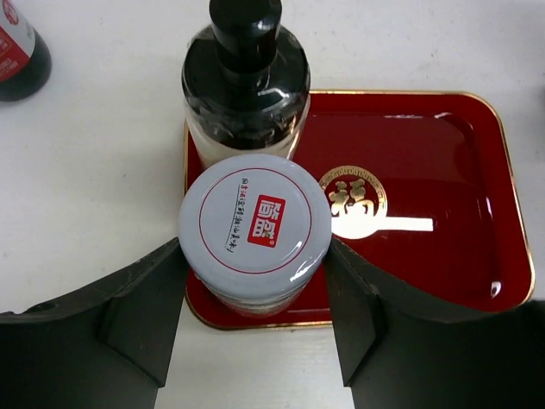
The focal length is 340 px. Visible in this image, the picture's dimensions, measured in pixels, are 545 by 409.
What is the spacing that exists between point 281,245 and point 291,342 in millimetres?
123

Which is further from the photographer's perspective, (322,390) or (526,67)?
(526,67)

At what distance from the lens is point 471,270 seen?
0.817 feet

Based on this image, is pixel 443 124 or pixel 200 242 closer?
pixel 200 242

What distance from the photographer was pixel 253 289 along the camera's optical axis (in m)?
0.127

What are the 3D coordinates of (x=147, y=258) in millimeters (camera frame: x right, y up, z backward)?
(-43, -19, -114)

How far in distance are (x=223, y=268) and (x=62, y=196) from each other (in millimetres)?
174

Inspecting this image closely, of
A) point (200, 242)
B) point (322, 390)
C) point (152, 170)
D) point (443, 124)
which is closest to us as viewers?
point (200, 242)

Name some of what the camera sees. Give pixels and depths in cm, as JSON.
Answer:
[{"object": "red tray", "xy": [445, 169], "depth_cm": 26.7}, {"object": "grey-lidded shaker", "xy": [253, 218], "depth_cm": 13.5}, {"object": "short black-capped bottle", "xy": [247, 70], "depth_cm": 12.9}, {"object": "gold emblem", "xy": [352, 192], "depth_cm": 25.5}]

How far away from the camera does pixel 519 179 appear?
0.900 ft

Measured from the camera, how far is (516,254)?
0.793 ft

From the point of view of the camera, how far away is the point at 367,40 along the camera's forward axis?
0.293m

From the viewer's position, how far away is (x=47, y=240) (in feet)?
0.749

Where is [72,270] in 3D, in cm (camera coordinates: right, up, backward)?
(-13.7, -4.5, -22.5)

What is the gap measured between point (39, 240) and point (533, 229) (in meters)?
0.369

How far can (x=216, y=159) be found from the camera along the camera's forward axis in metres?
0.177

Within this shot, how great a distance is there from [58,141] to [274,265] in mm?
210

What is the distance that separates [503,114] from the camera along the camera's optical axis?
0.288 meters
